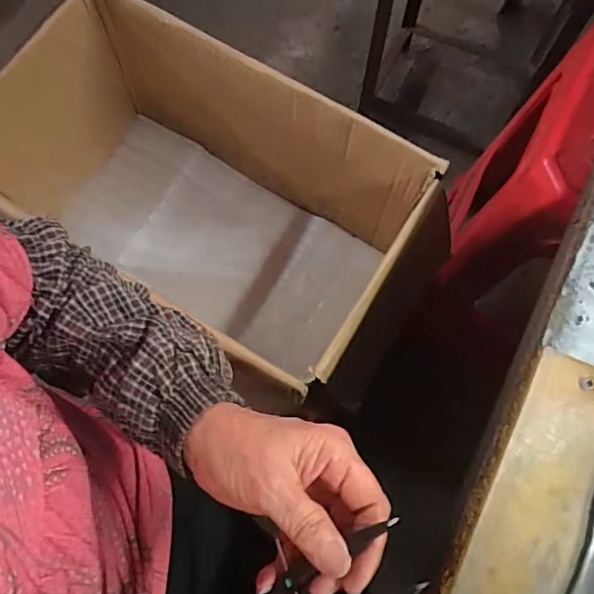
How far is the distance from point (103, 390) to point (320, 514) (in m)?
0.154

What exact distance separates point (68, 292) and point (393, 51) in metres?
1.062

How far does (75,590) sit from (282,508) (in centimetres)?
14.9

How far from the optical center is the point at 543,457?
0.298 meters

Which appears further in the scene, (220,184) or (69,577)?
(220,184)

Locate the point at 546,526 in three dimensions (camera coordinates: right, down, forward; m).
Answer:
(0.139, 0.128, 0.287)

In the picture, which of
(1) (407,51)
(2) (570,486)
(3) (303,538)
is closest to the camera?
(3) (303,538)

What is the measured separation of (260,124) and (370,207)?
0.176 metres

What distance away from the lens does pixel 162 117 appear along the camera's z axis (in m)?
0.798

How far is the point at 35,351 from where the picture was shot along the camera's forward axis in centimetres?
35.6

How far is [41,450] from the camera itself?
0.953ft

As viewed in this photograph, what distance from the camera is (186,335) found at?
0.337 metres

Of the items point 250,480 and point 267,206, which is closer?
point 250,480

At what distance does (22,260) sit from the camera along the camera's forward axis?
34.5 centimetres

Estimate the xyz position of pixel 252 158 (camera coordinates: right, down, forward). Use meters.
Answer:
(-0.066, -0.200, 0.754)

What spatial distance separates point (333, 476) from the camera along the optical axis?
27.5cm

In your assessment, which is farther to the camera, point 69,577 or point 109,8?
point 109,8

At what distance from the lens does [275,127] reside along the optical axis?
651mm

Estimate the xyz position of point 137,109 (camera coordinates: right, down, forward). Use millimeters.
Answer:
(-250, -291, 810)

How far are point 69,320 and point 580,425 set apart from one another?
32.6 centimetres

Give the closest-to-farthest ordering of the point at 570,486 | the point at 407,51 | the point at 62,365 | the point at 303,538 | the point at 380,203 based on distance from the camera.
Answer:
the point at 303,538 < the point at 570,486 < the point at 62,365 < the point at 380,203 < the point at 407,51

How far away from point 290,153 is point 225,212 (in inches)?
5.77

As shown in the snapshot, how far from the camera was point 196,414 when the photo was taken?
0.292 metres
